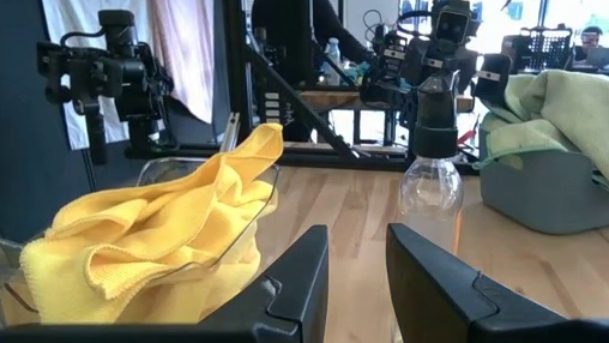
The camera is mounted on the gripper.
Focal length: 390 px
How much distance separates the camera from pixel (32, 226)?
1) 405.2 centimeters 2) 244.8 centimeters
2) 244.8 centimeters
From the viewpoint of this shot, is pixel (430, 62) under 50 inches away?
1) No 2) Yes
2) Yes
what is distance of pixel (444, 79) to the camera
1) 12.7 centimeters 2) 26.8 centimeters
2) 26.8 centimeters
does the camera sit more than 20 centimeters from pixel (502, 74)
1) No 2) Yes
2) Yes
